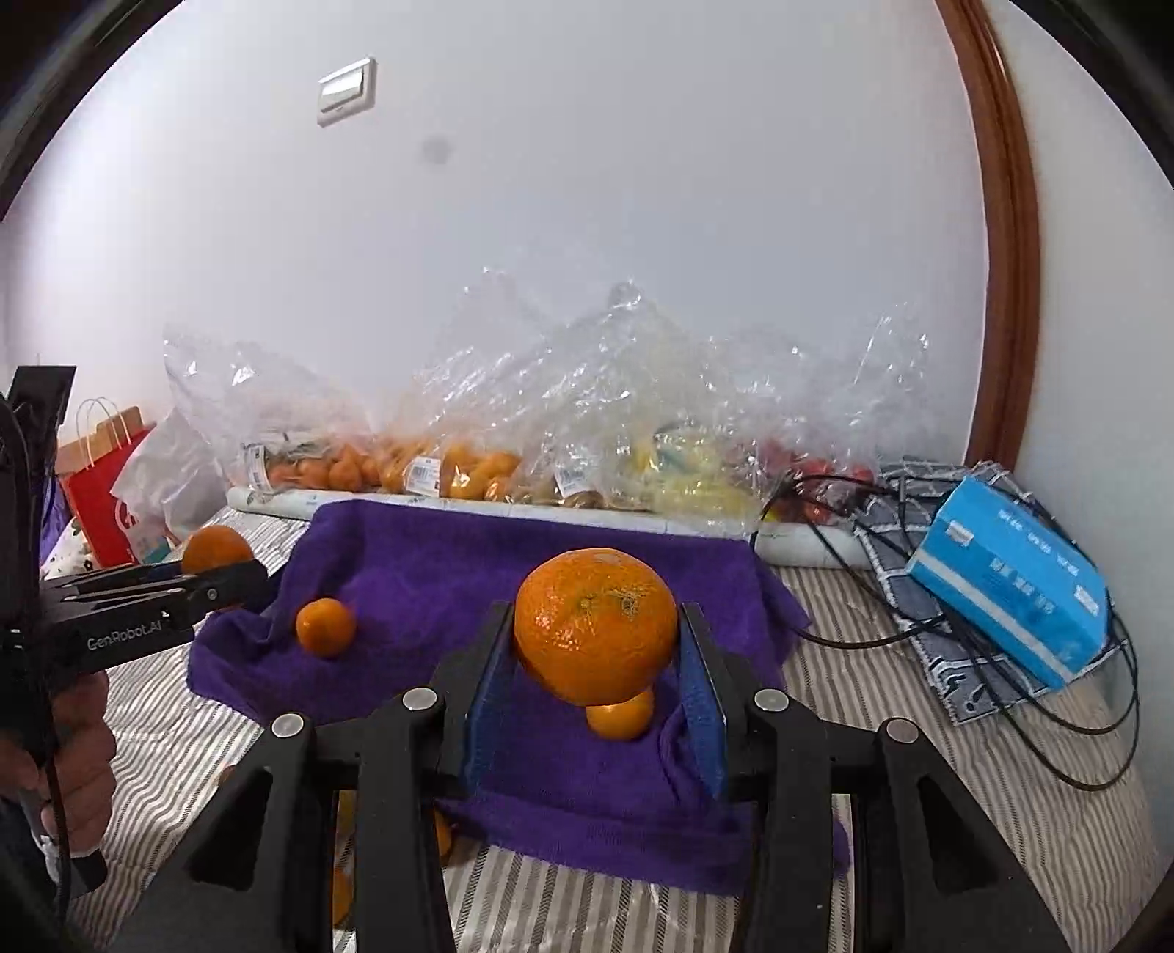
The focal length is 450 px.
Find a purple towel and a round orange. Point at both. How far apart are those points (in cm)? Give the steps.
Purple towel: pixel (564, 795), depth: about 17.1 cm
Round orange: pixel (593, 613), depth: about 10.2 cm
Gap in the image plane: about 10.8 cm
Depth gap = 17.1 - 10.2 = 6.9 cm
Distance = sqrt(gap in the image plane^2 + depth gap^2) = sqrt(10.8^2 + 6.9^2) = 12.8 cm
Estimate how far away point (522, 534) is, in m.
0.329
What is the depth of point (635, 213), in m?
0.385
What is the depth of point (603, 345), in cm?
41.0
